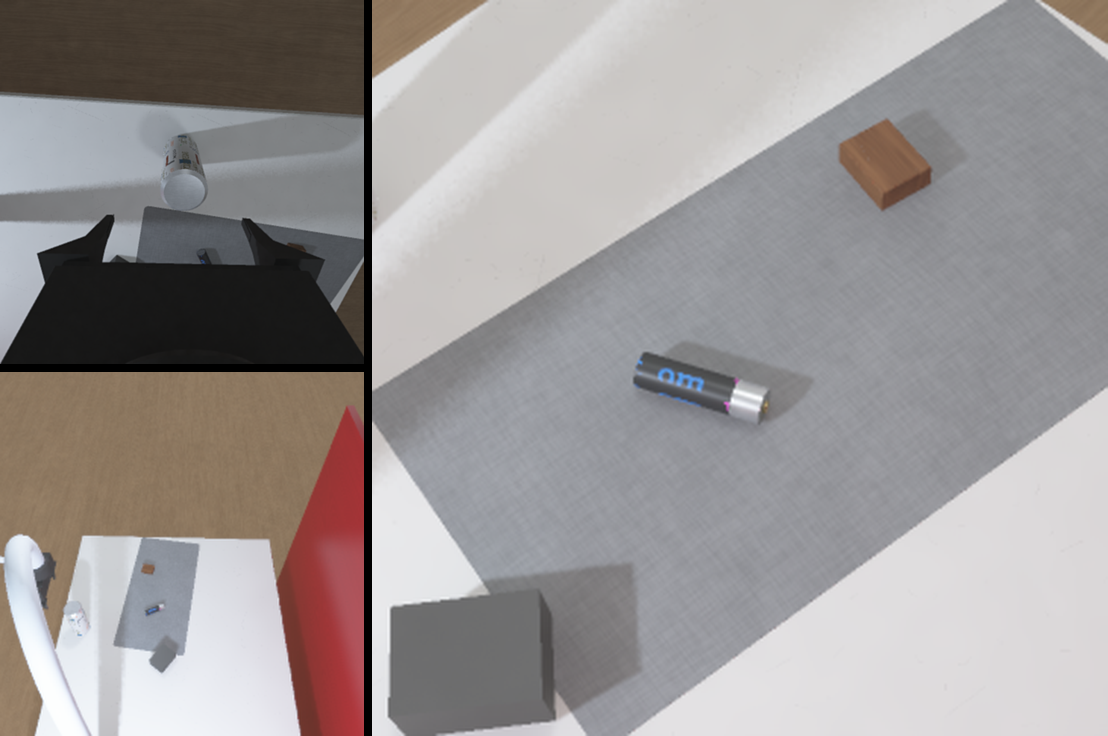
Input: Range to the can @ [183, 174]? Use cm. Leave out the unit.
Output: 26.3
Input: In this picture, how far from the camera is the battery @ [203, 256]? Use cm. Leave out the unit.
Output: 46.9
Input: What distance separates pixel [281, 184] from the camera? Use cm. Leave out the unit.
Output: 42.5
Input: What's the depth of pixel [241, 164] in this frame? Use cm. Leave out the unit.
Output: 40.7
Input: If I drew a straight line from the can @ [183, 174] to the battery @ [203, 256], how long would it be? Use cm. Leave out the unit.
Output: 25.7
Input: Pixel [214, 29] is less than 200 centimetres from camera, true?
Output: Yes.
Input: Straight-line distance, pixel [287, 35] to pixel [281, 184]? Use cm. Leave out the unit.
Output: 97.0
